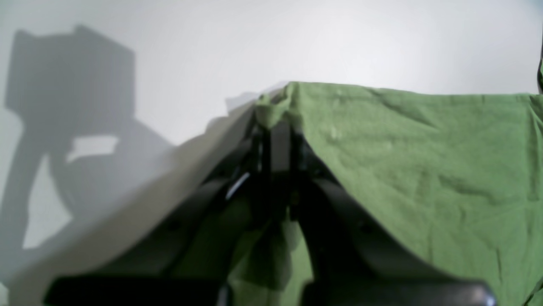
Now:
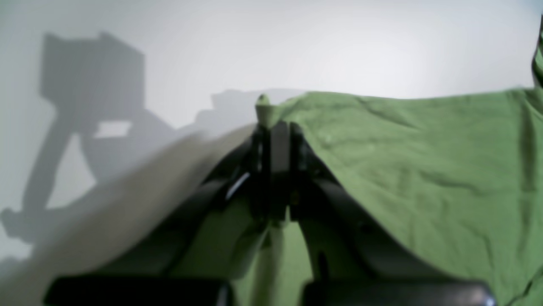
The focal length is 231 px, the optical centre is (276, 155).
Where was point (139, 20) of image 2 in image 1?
out of view
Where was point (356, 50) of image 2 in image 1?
out of view
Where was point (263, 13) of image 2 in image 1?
out of view
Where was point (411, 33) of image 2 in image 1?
out of view
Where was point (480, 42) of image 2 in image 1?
out of view
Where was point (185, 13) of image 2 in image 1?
out of view
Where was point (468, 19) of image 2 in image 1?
out of view
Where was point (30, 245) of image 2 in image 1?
out of view
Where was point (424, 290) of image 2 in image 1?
on the gripper
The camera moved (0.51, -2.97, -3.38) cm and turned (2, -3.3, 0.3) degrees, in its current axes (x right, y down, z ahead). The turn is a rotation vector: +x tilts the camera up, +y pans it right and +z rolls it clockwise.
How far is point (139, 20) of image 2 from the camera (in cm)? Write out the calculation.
In image 1: out of view, so can't triangulate
Depth by eye ≈ 13.9 cm
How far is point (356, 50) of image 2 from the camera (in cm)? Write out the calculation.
In image 1: out of view, so can't triangulate
Depth by eye ≈ 19.0 cm
